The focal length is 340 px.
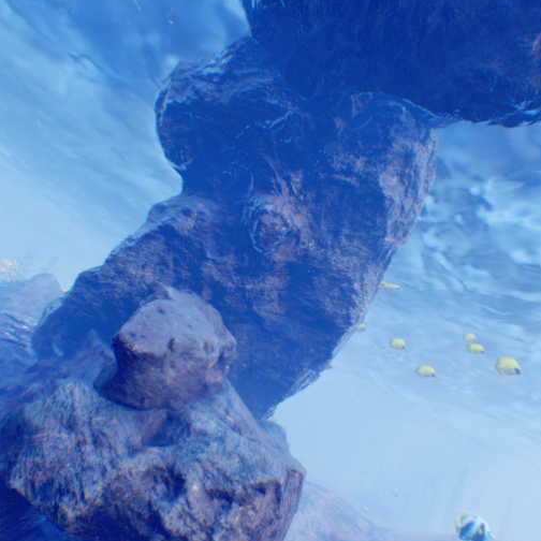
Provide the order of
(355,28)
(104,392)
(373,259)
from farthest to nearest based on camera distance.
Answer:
1. (373,259)
2. (355,28)
3. (104,392)

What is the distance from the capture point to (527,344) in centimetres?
1733

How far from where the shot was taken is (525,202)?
1029 centimetres

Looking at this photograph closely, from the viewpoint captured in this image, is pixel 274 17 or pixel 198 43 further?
pixel 198 43

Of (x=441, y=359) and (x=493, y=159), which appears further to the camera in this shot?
(x=441, y=359)

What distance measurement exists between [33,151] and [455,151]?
27.9m

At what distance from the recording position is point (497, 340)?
18.5m

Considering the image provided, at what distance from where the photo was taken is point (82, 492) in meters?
4.17

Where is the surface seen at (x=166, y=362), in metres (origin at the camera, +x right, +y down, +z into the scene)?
(-1.68, 1.52, 5.71)

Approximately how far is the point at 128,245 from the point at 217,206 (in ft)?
7.44

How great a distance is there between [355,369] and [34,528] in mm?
38880

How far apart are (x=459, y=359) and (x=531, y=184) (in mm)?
17096

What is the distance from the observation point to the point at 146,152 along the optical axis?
18.6 metres

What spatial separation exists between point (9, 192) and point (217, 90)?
4339cm

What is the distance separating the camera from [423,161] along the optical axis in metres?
8.80

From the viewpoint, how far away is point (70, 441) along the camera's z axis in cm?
460

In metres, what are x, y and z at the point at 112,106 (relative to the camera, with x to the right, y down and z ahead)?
(-7.14, -7.42, 16.40)

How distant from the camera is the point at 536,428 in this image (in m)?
29.0

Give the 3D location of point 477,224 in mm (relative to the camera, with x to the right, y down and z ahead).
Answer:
(7471, -1634, 11998)

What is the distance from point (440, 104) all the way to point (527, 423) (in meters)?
34.6

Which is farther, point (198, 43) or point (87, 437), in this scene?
point (198, 43)

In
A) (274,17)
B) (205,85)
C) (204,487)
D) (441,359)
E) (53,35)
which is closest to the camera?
(204,487)

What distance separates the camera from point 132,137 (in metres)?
17.9
